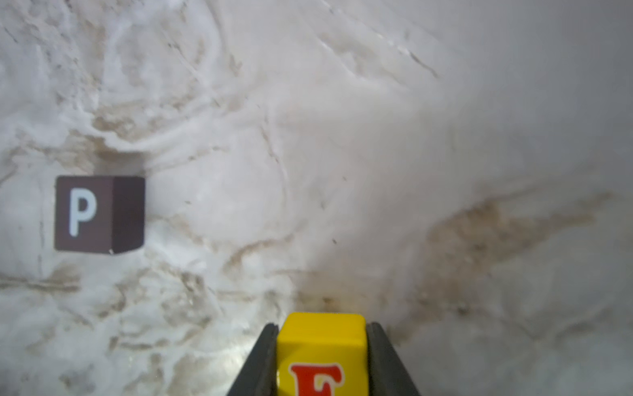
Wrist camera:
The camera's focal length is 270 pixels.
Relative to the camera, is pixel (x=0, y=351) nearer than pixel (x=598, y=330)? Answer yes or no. no
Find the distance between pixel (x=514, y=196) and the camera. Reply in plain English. It's 8.9 cm away.
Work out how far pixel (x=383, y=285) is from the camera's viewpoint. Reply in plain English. About 10.0 cm.
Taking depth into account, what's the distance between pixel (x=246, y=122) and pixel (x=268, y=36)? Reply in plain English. They're about 3.3 cm apart.
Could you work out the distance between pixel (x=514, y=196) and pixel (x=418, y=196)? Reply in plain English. Roughly 3.1 cm in a straight line.
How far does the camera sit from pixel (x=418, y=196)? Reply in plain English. Its depth is about 9.6 cm.
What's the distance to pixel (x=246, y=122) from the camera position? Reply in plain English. Approximately 11.1 cm.
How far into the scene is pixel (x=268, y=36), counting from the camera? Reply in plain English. The depth is 10.8 cm.
